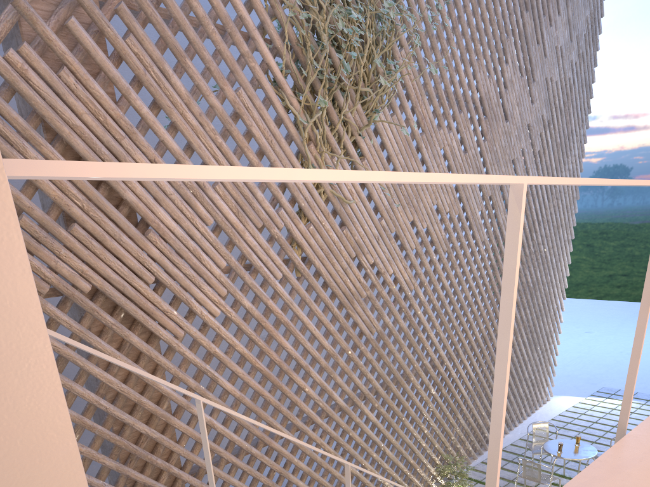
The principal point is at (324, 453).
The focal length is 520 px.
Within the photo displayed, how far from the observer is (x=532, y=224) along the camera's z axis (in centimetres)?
409

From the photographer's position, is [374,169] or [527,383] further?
[527,383]

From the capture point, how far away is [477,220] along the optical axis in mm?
3371

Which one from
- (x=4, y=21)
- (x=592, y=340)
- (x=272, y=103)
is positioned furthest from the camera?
(x=592, y=340)

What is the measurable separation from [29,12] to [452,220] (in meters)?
2.42

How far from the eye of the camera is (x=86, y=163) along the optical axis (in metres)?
0.28

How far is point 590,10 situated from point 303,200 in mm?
3748

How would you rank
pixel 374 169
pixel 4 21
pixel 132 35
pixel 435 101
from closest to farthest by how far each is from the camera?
pixel 4 21
pixel 132 35
pixel 374 169
pixel 435 101

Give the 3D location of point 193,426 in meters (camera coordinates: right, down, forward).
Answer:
(-0.52, -0.11, 2.06)

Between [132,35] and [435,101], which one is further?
[435,101]

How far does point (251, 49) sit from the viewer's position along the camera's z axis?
74.0 inches

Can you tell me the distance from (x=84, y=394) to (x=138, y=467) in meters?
0.40

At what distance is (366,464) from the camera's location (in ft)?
9.84

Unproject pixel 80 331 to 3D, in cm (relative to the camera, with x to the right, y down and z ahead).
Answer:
(-74, -37, 158)

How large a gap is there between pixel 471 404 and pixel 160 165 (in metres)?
3.85

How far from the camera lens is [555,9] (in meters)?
3.57

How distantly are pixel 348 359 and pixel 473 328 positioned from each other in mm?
1391

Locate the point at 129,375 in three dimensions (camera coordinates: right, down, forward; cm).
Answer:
(-68, -27, 182)

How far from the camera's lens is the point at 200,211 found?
1.80 metres

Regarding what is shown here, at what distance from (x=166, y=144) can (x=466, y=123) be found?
2.12 meters

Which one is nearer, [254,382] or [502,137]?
[254,382]

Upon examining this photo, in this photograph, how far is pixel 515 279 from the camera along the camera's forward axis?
2.10ft

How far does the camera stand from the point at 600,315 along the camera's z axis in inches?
384
